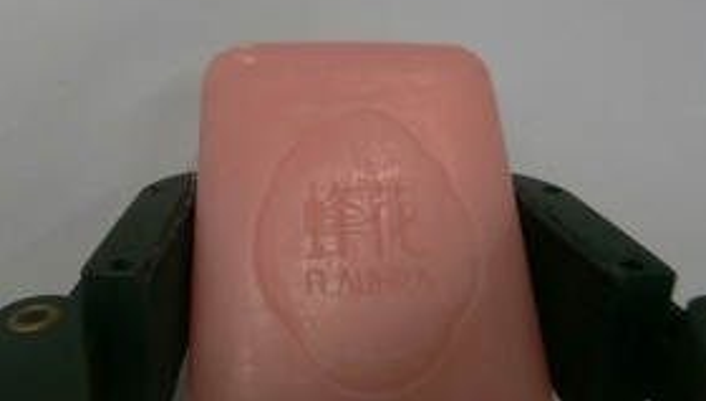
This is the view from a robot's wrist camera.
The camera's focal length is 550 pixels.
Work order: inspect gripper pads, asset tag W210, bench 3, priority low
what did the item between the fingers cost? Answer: Can't tell the price from a photo.
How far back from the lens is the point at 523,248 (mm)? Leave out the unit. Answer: 85
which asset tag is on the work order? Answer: W210
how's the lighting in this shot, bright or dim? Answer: Fairly dim
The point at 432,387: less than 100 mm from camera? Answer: yep
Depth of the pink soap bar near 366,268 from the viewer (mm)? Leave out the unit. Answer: 77
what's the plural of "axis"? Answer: Axes
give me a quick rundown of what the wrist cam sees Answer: A pink bar of soap with rounded corners sits between two dark gripper fingers, with embossed lettering inside an outlined shape on its face. The background is a plain, light grey surface.
